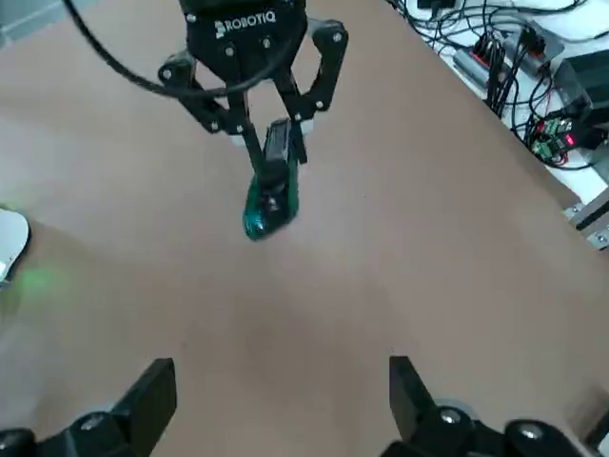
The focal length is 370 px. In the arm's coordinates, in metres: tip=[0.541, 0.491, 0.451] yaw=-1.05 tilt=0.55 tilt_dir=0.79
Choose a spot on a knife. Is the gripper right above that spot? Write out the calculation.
Knife: pixel (268, 194)
Going straight down, the gripper lands at: (349, 382)
Gap right in the image ≈ -0.030 m
Gap up in the image ≈ 0.117 m
Image right, in the arm's axes = (cos(yaw), sin(yaw)) = (cos(-1.05), sin(-1.05)) = (0.498, -0.867)
Image up, in the arm's axes = (-sin(yaw), cos(yaw)) = (0.867, 0.498)
Move = gap right × image right + gap up × image up = -0.030 × (0.498, -0.867) + 0.117 × (0.867, 0.498) = (0.086, 0.084) m
Target = tip + move = (0.541, 0.491) + (0.086, 0.084) = (0.627, 0.575) m
Length of the move = √(0.086² + 0.084²) = 0.120 m
Lined up (within 0.02 m)? 0.120 ≥ 0.02, so no
